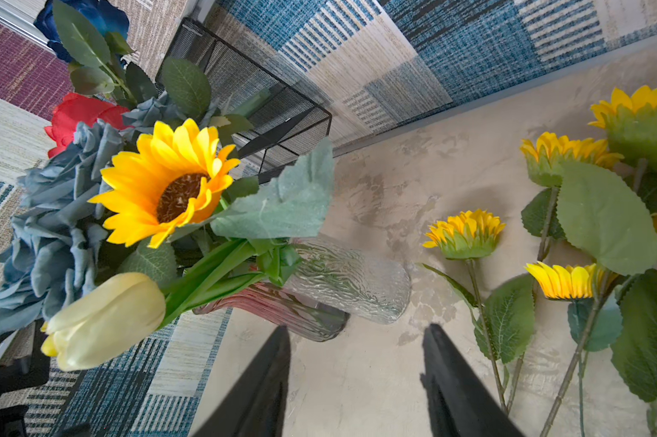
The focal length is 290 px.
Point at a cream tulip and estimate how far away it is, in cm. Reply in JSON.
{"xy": [113, 317], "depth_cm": 13.4}
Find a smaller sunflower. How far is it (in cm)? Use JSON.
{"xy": [555, 149], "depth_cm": 28.3}
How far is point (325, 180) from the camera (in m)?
0.131
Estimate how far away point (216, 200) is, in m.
0.148
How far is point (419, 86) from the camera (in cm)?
51.1
